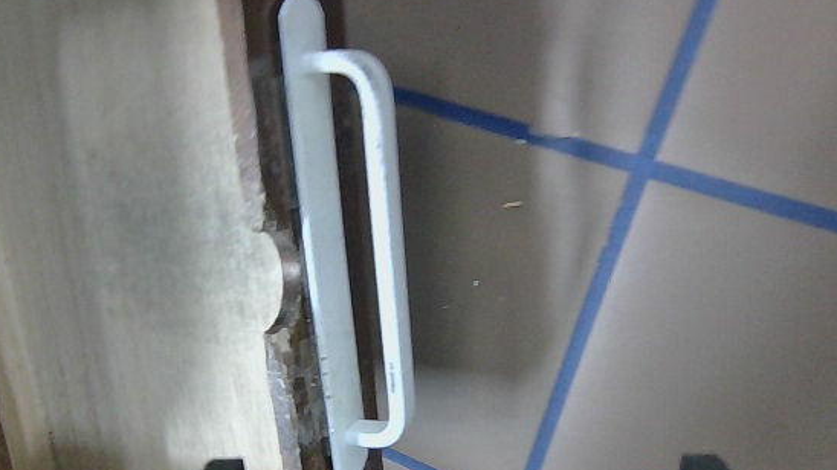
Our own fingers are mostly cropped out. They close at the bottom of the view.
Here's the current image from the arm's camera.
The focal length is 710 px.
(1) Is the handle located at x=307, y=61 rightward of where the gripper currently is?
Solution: Nope
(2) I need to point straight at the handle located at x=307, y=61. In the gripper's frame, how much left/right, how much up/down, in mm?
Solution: You'd move 51 mm to the left and 101 mm up.
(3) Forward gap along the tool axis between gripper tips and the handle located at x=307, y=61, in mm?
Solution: 125 mm ahead.
